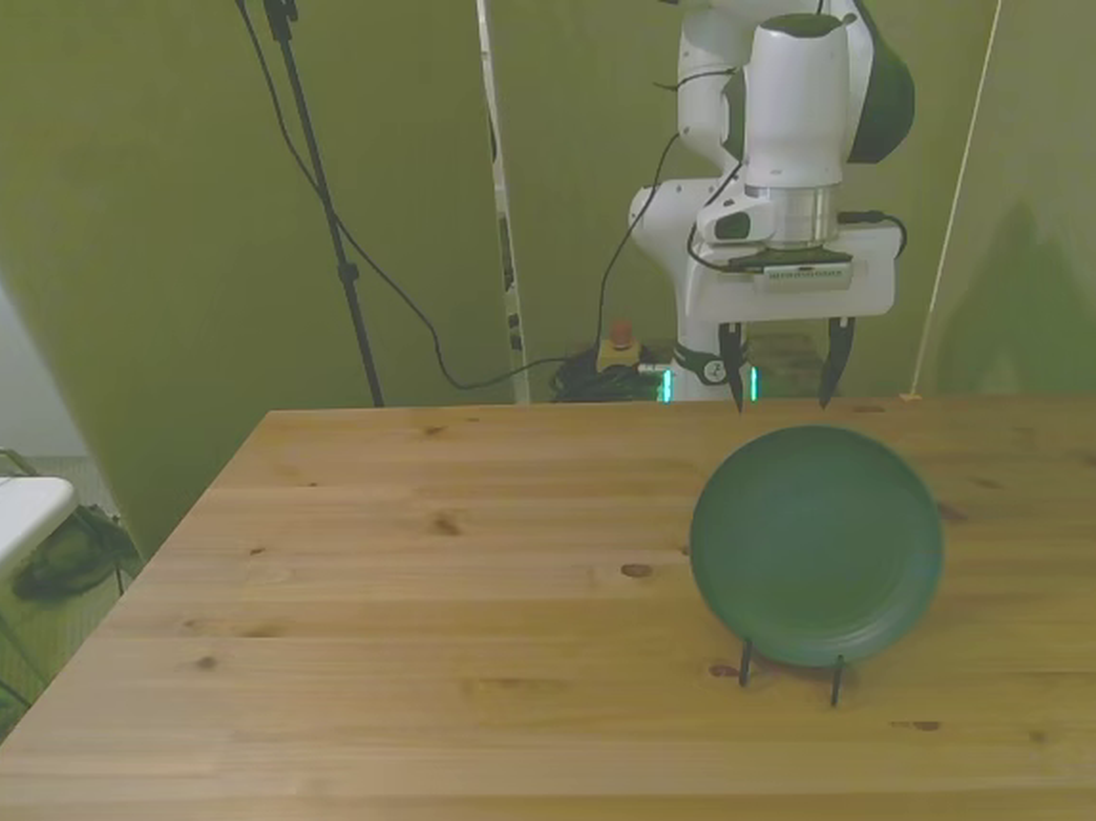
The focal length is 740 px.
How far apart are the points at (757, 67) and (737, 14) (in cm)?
25.5
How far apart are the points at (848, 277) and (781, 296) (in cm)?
6.3
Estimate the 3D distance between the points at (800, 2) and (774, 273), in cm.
31.7
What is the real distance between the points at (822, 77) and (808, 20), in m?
0.055
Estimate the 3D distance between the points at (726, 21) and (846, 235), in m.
0.333
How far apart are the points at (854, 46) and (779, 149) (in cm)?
19.6
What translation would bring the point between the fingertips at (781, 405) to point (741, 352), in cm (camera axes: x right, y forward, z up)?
-4.9, -3.8, 5.0
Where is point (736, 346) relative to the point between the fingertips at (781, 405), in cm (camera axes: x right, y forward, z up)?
-5.5, -4.0, 5.6
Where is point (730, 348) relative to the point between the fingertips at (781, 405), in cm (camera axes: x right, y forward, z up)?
-6.0, -3.9, 5.4
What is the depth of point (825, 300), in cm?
70.3
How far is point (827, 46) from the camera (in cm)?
59.0
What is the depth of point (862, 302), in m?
0.703
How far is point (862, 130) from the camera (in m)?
0.690
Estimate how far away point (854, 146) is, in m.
0.703
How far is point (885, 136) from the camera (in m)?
0.692
